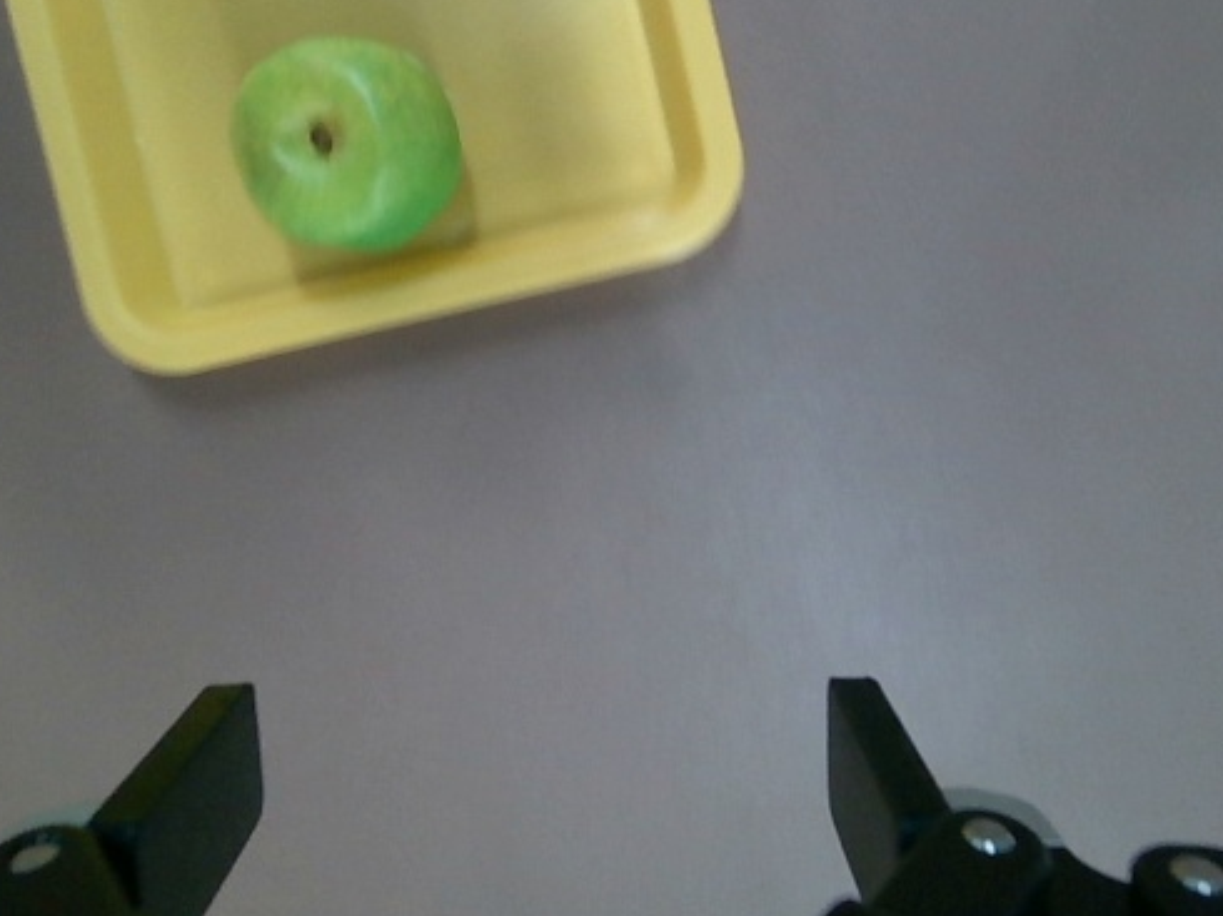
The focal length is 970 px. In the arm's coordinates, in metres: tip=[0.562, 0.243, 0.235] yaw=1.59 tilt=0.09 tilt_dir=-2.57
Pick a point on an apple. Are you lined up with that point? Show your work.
Apple: pixel (343, 131)
Going straight down, the gripper lands at: (602, 467)
Offset right in the image ≈ -0.082 m
Offset up in the image ≈ 0.126 m
Image right, in the arm's axes = (cos(yaw), sin(yaw)) = (cos(1.59), sin(1.59)) = (-0.019, 1.000)
Image up, in the arm's axes = (-sin(yaw), cos(yaw)) = (-1.000, -0.019)
Move = offset right × image right + offset up × image up = -0.082 × (-0.019, 1.000) + 0.126 × (-1.000, -0.019) = (-0.124, -0.084) m
New position = tip + move = (0.562, 0.243) + (-0.124, -0.084) = (0.438, 0.159) m
Length of the move = √((-0.124)² + (-0.084)²) = 0.150 m
Lined up (within 0.02 m)? 0.150 ≥ 0.02, so no
